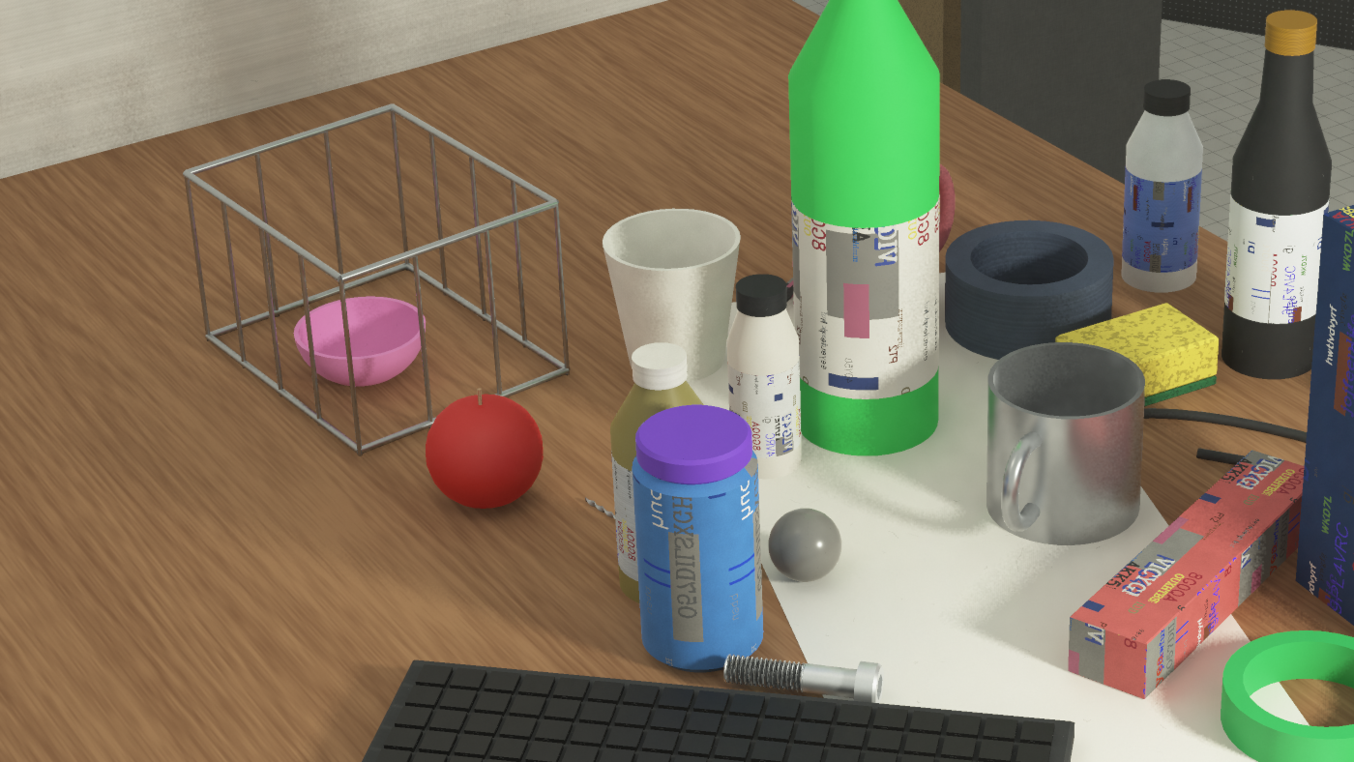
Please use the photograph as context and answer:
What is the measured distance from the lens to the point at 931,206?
171.6 cm

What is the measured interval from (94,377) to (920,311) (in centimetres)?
55.1

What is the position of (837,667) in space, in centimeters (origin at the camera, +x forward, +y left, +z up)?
(154.9, -8.5, -15.2)

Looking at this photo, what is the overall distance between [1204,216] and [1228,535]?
7.041 ft

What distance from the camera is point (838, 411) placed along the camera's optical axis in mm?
1764

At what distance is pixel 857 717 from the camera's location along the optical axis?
4.968 feet

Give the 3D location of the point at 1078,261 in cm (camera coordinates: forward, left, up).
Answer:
(191.0, -26.3, 7.8)

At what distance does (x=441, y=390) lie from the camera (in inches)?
73.55

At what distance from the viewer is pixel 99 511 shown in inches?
69.15

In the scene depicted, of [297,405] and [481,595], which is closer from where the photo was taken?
[481,595]

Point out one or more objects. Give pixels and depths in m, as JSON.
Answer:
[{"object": "bowl", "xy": [371, 339], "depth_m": 1.913}, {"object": "mug", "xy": [1065, 456], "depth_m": 1.650}]

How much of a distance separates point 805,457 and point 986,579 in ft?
0.562

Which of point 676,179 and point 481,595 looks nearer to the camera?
point 481,595

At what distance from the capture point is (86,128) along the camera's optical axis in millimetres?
2195

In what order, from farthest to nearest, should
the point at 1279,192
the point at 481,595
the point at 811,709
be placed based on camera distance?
the point at 1279,192
the point at 481,595
the point at 811,709

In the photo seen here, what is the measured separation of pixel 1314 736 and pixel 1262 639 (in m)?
0.087

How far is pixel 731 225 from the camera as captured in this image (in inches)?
73.21

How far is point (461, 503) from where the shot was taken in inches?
67.94
